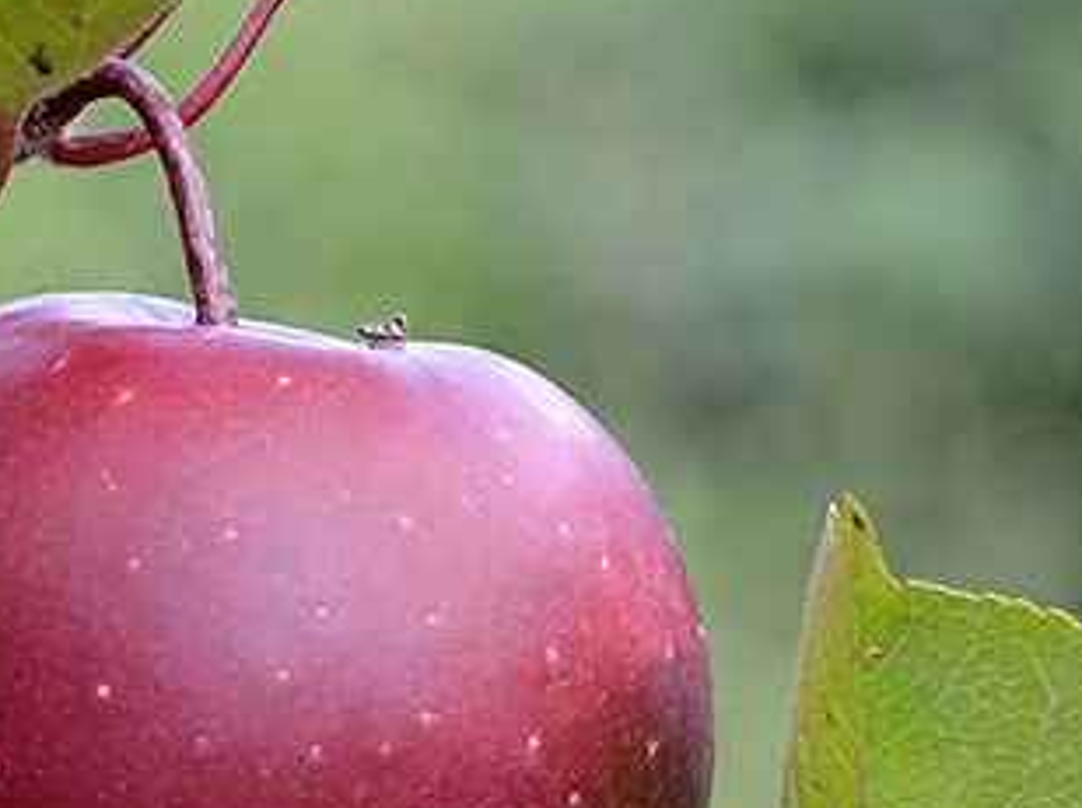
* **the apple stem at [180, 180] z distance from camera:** 30.6 centimetres
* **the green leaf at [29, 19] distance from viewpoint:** 28.2 centimetres
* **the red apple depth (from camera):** 29.0 centimetres
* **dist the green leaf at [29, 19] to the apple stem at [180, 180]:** 2.7 centimetres
